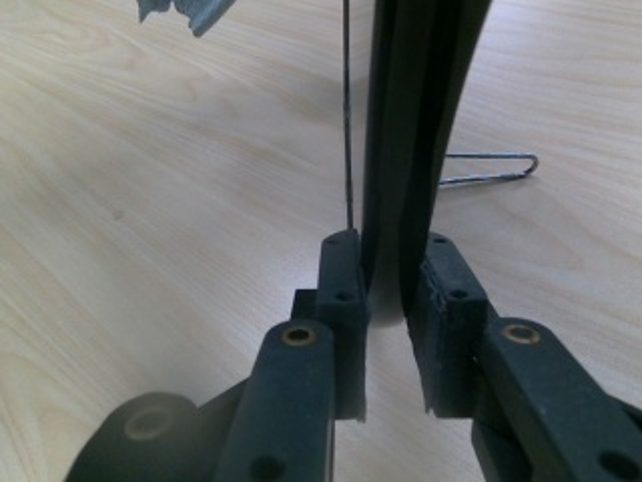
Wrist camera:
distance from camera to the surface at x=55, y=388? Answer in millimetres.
185mm

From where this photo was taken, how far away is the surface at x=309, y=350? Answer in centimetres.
6.8cm

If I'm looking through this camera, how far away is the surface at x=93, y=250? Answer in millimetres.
227mm

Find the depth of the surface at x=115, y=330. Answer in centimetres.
19.5cm

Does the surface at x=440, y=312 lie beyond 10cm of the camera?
no

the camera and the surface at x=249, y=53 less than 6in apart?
no

